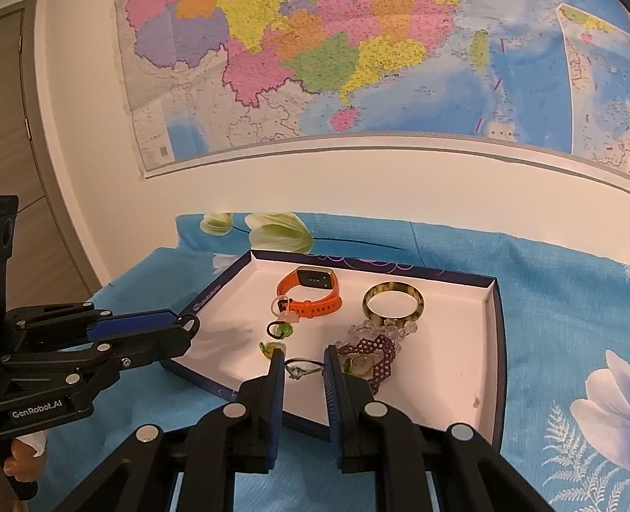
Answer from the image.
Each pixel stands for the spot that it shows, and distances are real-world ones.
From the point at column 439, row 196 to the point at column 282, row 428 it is 0.296 m.
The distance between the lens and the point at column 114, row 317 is 0.137 m.
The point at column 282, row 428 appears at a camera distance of 0.178 m.
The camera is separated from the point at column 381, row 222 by 0.357 m.
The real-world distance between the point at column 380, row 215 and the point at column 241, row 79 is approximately 0.282 m.
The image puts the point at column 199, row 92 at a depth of 0.392 m.
